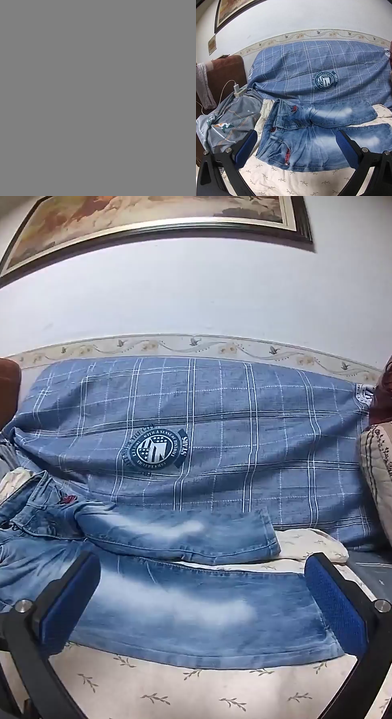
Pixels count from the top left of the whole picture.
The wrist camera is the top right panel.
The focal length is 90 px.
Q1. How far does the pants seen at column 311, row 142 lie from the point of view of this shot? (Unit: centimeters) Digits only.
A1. 32.6

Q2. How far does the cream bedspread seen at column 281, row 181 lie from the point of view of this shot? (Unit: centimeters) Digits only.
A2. 20.9

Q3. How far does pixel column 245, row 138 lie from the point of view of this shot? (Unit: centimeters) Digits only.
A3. 8.2

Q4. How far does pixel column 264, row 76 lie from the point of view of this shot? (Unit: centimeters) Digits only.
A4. 60.6

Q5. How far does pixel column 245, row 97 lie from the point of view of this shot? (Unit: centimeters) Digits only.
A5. 59.1

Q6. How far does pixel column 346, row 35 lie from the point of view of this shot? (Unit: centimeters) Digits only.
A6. 59.5

